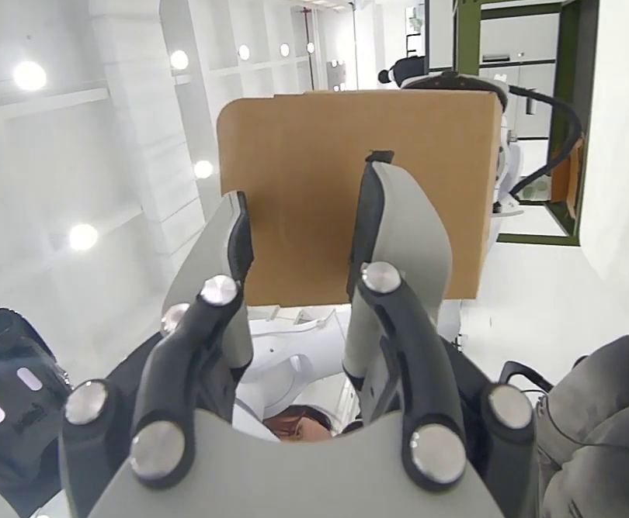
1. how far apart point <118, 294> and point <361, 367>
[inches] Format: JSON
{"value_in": 200.7}
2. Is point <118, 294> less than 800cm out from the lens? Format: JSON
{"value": true}
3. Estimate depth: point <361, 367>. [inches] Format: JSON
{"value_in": 4.0}
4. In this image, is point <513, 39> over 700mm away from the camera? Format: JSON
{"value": true}
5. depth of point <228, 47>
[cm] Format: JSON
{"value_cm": 487.5}
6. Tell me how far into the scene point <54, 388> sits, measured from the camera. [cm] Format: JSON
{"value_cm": 50.6}
